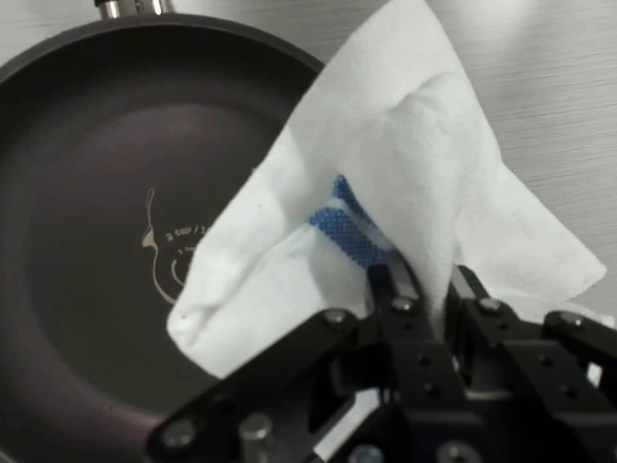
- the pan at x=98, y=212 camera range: 13.6 inches
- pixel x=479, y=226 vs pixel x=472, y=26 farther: pixel x=472, y=26
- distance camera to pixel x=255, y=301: 6.6 inches
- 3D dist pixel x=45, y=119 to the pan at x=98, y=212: 2.7 inches
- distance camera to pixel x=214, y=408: 3.5 inches
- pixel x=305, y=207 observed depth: 6.7 inches
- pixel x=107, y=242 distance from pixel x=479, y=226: 11.0 inches
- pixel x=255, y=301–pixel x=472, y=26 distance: 11.8 inches
